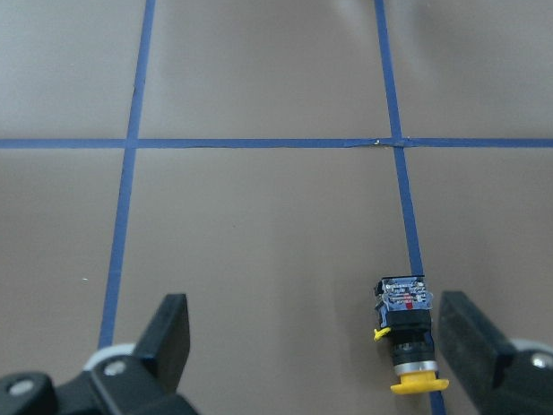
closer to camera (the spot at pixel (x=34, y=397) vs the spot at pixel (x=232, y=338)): spot at pixel (x=34, y=397)
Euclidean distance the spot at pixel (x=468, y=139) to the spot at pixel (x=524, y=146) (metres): 0.05
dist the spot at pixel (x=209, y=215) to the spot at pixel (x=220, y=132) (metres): 0.08
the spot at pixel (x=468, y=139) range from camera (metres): 0.39
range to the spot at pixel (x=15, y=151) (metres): 0.37
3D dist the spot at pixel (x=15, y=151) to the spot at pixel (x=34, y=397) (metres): 0.34
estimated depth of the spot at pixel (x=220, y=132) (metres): 0.38
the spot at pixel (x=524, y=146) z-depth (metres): 0.39
